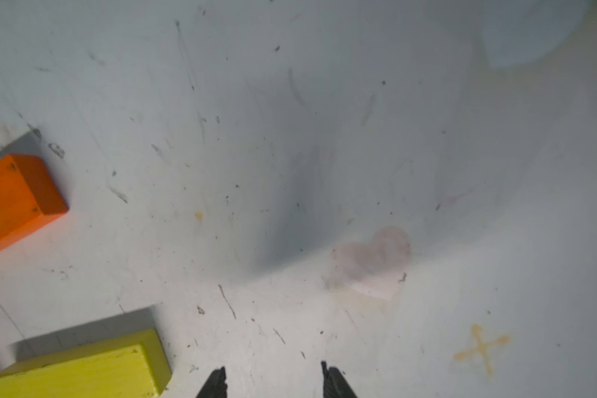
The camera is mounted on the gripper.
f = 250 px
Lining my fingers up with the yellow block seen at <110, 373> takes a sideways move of 8 cm left.
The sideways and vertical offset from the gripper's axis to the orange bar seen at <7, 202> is 12 cm left and 5 cm up.
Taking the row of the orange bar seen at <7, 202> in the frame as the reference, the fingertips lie below it.
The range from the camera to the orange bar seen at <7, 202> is 12 cm.
